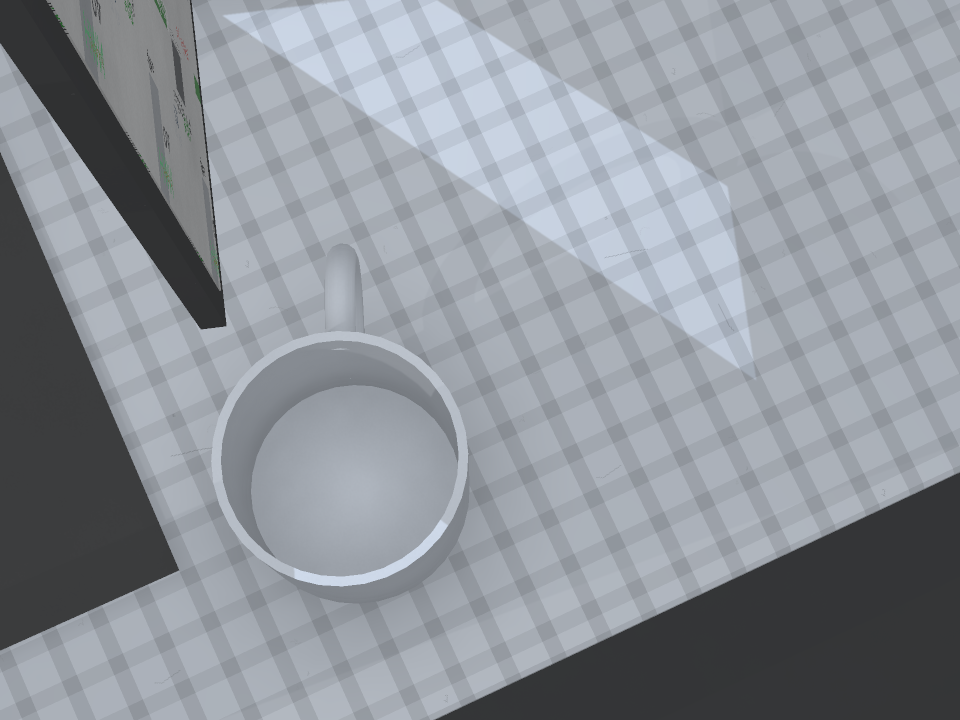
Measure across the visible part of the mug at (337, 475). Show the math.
Real span ≈ 7.9 cm
Opposite edges: (273, 569), (419, 359)
Span in the image = √((419 - 273)² + (569 - 359)²) = 256 px
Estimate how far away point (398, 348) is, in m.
0.68
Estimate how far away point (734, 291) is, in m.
0.78
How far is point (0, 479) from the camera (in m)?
0.77
